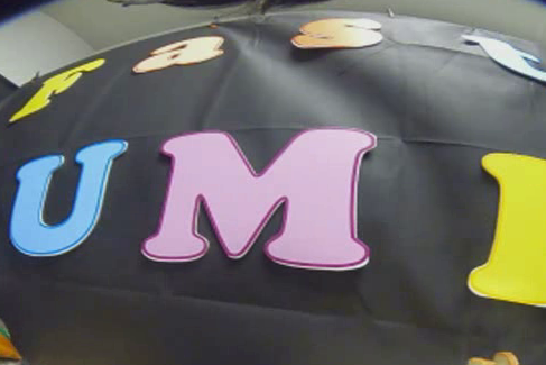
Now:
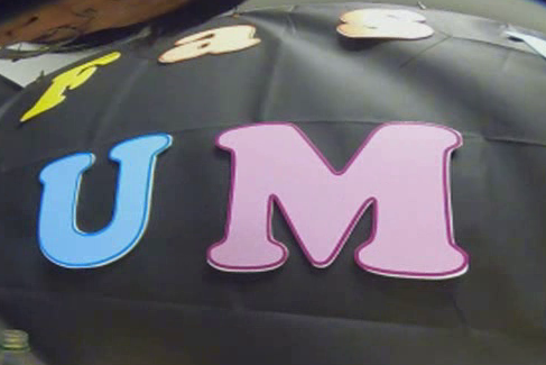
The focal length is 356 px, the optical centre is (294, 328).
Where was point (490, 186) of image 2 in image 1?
[401, 185]
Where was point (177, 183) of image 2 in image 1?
[127, 183]
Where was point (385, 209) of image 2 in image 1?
[294, 207]
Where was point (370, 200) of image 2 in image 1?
[282, 199]
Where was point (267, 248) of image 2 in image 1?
[191, 241]
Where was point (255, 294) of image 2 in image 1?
[180, 282]
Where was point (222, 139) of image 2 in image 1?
[166, 146]
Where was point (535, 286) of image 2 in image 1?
[441, 280]
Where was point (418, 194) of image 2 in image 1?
[326, 193]
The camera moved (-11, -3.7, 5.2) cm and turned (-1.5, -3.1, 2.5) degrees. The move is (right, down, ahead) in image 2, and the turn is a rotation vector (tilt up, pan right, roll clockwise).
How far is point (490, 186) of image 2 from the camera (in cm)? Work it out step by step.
In image 1: (401, 185)
Lens distortion: too large to triangulate
Estimated depth: about 44.2 cm
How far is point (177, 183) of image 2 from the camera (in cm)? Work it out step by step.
In image 1: (127, 183)
Lens distortion: too large to triangulate
Estimated depth: about 55.6 cm
